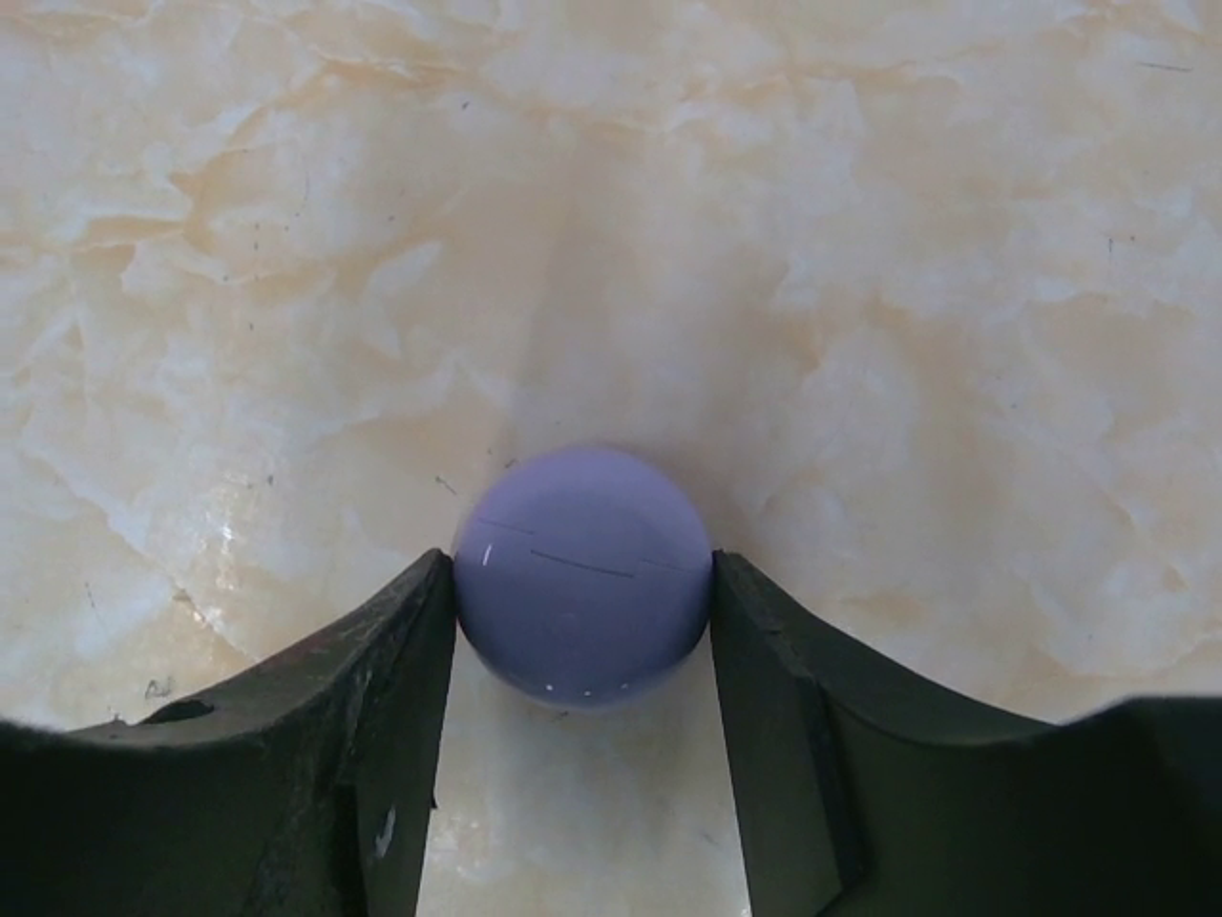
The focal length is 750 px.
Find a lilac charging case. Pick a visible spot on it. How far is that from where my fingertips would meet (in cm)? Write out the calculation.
Where the fingertips would meet: pixel (592, 566), depth ≈ 14.9 cm
Lilac charging case: pixel (583, 554), depth ≈ 13.3 cm
Forward = object depth - fingertip depth = 13.3 - 14.9 = -1.6 cm
Right of the fingertips ≈ -0.1 cm
Down from the fingertips ≈ -0.4 cm
Total distance = √(forward² + right² + down²) = √((-1.6)² + (-0.1)² + (-0.4)²) = 1.7 cm
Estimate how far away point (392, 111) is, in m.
0.16
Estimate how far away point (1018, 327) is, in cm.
14.9
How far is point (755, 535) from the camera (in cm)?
15.0
